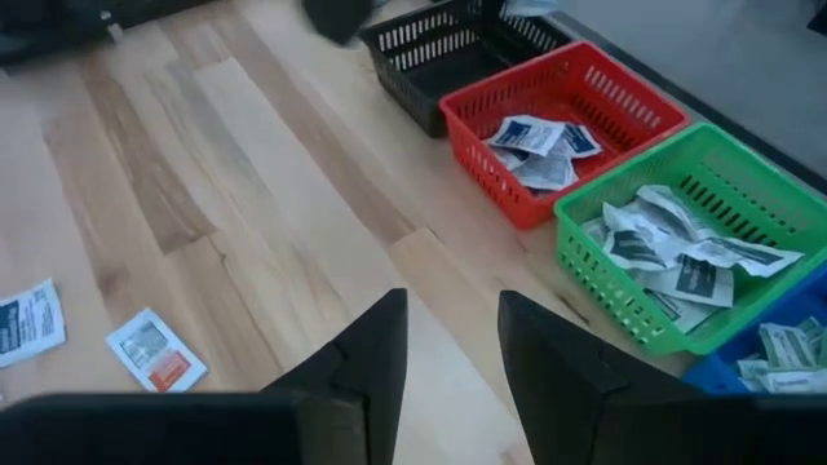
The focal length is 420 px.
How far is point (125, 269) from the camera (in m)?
0.290
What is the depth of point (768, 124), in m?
1.692
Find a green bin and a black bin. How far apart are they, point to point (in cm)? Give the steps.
Green bin: pixel (759, 207), depth ≈ 29.1 cm
Black bin: pixel (441, 47), depth ≈ 41.0 cm
Offset in the image plane ≈ 27.0 cm
Depth offset = 41.0 - 29.1 = 11.9 cm
Distance = √(offset in the image plane² + depth offset²) = √(27.0² + 11.9²) = 29.5 cm
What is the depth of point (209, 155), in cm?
34.7
